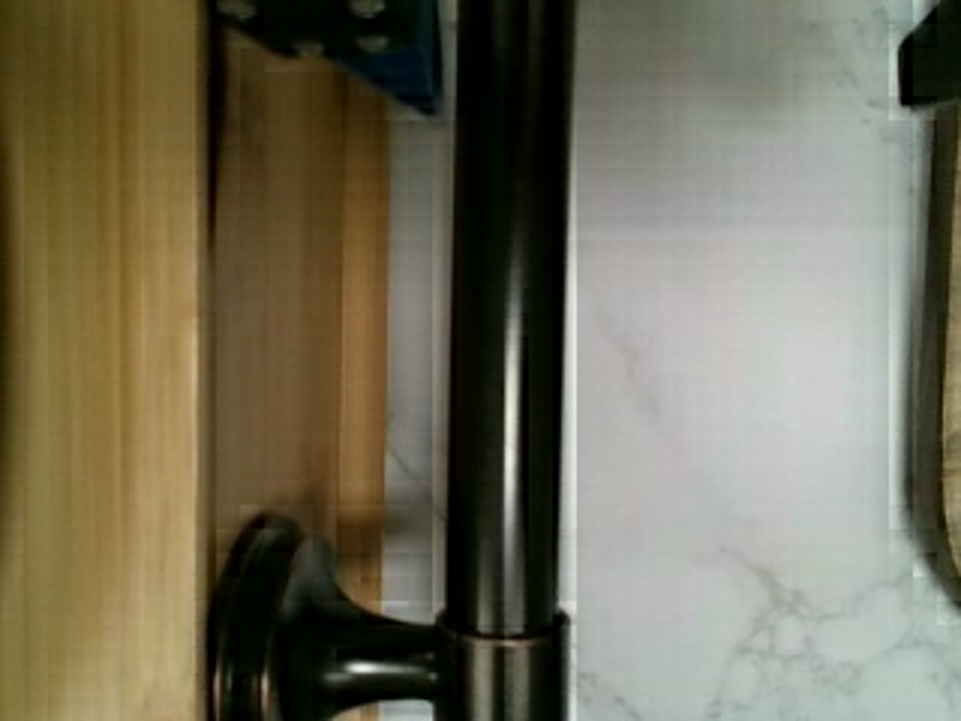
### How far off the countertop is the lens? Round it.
It's 10 inches up.

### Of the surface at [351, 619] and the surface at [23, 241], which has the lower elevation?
It's the surface at [351, 619].

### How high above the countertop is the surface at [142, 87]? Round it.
It's 5 inches up.

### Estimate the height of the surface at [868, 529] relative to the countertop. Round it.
It's 0 inches up.

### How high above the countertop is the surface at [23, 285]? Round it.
It's 5 inches up.

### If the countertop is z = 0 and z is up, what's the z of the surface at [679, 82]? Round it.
Its height is 0 inches.

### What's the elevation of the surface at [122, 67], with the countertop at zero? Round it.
It's 5 inches up.

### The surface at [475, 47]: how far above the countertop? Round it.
Its height is 3 inches.

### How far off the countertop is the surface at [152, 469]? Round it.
It's 5 inches up.

